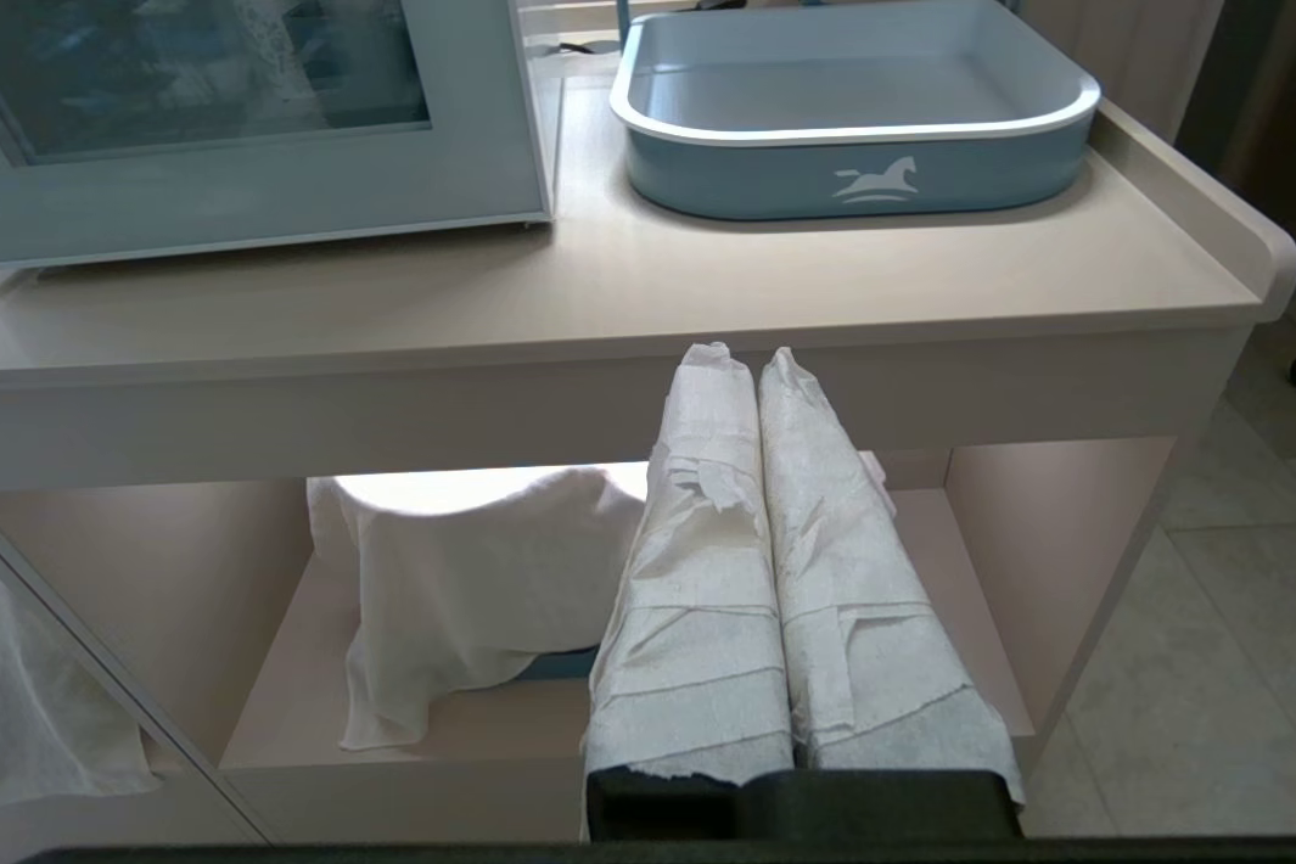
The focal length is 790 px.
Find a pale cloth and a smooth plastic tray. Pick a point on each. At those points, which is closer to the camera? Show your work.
Pale cloth: at (18, 734), depth ≈ 77.0 cm
Smooth plastic tray: at (868, 107), depth ≈ 68.5 cm
Comparison: 68.5 < 77.0
Closer to the camera: smooth plastic tray
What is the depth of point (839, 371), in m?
0.458
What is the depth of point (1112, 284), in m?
0.455
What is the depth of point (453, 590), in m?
0.741
